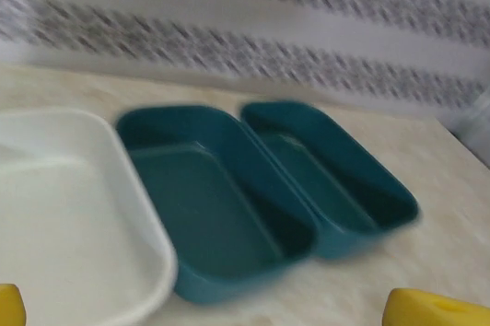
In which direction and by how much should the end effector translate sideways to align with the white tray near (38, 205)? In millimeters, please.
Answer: 168mm left
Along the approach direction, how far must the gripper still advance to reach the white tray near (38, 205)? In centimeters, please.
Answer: 24.3cm
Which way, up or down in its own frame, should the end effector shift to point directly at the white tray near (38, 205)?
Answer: down
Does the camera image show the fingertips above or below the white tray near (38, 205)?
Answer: below
